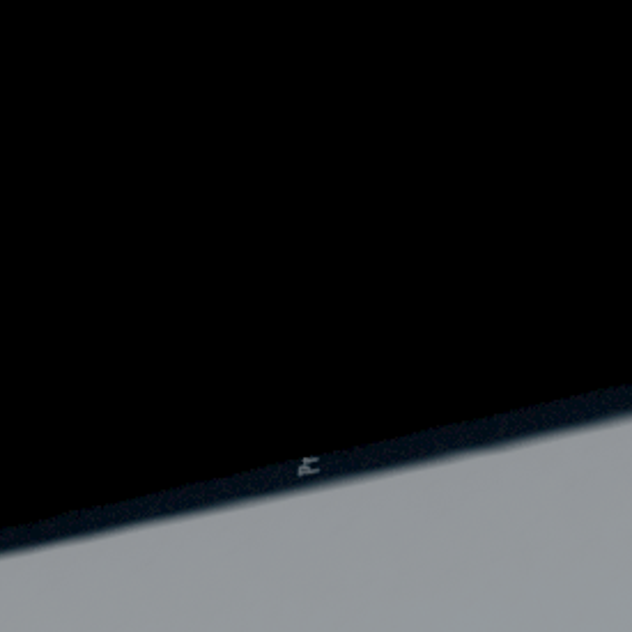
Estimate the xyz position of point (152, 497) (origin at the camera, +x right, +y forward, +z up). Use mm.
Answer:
(-1149, 4898, -1293)

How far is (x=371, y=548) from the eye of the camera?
13.1 ft

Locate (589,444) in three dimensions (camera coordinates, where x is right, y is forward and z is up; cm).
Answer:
(148, 425, -75)

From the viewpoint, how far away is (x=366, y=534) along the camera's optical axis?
4.09 m

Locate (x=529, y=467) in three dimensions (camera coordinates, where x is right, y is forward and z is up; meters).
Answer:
(1.16, 4.21, -0.88)

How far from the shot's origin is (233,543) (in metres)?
4.28

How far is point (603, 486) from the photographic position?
3.97m

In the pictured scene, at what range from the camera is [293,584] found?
153 inches

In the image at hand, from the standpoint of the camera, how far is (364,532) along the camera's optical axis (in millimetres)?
4109

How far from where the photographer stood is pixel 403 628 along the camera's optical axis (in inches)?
137

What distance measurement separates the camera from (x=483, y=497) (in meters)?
4.10

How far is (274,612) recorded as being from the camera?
3.77 meters
